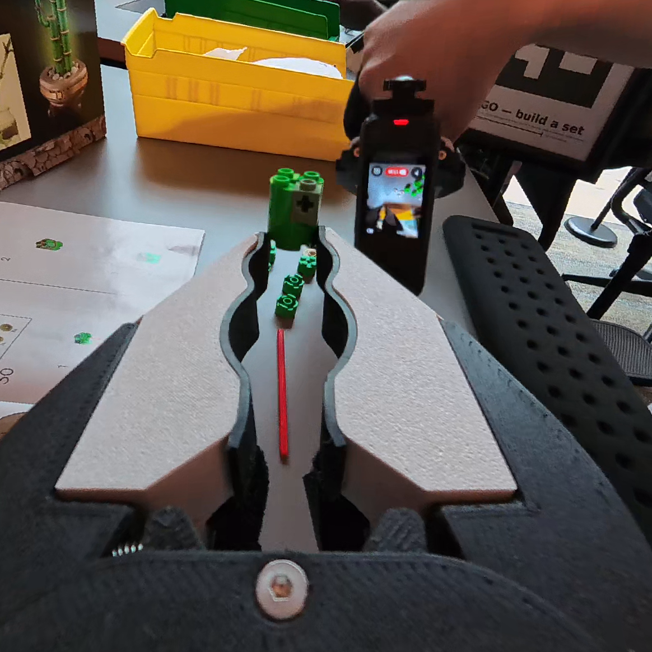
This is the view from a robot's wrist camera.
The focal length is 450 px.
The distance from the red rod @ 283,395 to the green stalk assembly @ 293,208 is 16.8 centimeters.
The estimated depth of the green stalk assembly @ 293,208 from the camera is 12.7 centimeters.
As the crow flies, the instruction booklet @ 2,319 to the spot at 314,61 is 53.2 centimeters.
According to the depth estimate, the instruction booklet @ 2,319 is 26.7 centimeters from the camera.
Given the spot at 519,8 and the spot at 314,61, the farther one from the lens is the spot at 314,61.
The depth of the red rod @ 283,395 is 27.7 centimeters.
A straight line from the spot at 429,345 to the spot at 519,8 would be 25.8 centimeters long.
